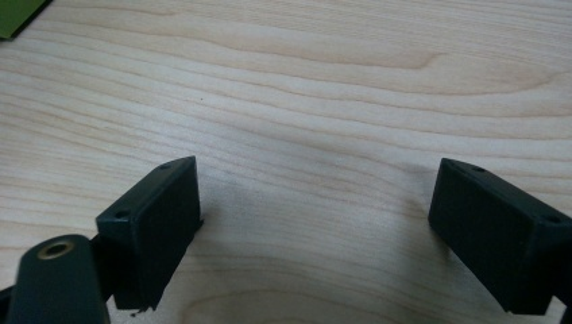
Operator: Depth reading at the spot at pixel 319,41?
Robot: About 14.1 centimetres from the camera.
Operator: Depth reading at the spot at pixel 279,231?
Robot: About 9.9 centimetres from the camera.
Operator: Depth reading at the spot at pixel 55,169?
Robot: About 11.0 centimetres from the camera.
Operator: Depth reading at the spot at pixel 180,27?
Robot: About 14.7 centimetres from the camera.
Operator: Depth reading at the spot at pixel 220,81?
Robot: About 13.0 centimetres from the camera.
